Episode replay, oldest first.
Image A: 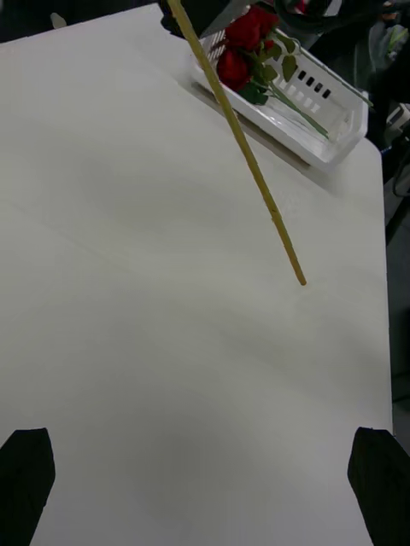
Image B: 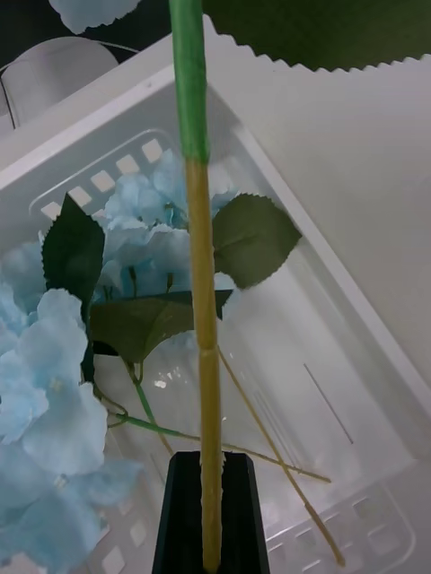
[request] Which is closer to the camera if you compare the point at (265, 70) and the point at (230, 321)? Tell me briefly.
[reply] The nearer one is the point at (230, 321).
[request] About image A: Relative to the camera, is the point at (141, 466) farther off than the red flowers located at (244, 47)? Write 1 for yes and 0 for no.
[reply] 0
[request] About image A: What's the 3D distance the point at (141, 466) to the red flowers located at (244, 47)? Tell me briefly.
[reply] About 75.4 cm.
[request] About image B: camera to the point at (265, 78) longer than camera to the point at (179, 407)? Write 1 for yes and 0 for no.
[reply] 1
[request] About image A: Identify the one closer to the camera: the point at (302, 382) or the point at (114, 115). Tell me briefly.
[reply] Looks like the point at (302, 382).
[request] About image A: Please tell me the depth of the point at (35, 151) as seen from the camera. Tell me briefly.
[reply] Approximately 40.1 cm.
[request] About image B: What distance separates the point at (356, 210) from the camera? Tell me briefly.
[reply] Looks like 33.9 cm.
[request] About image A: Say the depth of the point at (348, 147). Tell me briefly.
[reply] It's about 64.3 cm away.
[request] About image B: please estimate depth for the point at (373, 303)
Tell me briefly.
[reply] About 31.9 cm from the camera.
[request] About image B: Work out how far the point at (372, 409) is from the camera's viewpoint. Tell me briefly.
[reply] Roughly 29.8 cm from the viewpoint.
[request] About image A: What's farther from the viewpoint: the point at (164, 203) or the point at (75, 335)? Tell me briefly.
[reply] The point at (164, 203) is more distant.
